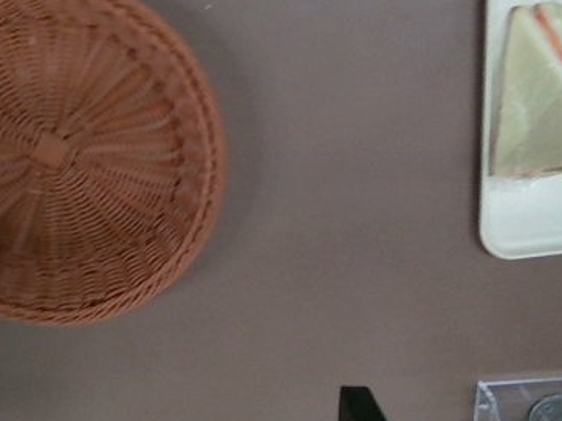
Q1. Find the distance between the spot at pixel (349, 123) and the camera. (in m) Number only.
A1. 0.535

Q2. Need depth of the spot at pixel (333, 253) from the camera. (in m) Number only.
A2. 0.575

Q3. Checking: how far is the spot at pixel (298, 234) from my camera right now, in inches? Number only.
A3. 22.2

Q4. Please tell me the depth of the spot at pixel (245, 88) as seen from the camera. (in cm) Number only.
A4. 51.3

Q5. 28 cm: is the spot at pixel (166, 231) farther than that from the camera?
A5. yes

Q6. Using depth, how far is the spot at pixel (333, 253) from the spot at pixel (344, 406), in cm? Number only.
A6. 43.5

